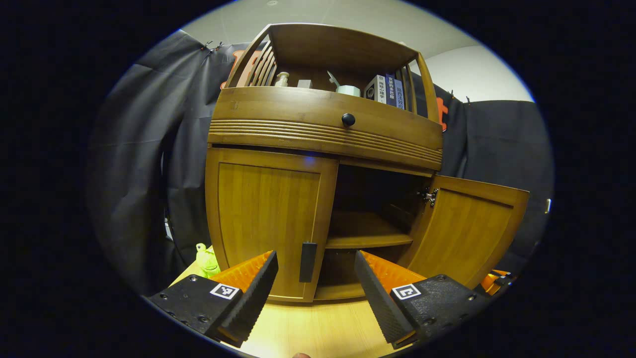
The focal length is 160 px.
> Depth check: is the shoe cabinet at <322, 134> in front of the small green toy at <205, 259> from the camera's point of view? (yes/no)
yes
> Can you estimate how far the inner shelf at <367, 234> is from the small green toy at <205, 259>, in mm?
560 mm
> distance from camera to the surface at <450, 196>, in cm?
28.7 cm
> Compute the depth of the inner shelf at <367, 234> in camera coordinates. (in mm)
426 mm
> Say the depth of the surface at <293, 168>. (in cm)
29.4 cm
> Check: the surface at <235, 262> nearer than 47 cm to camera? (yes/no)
yes
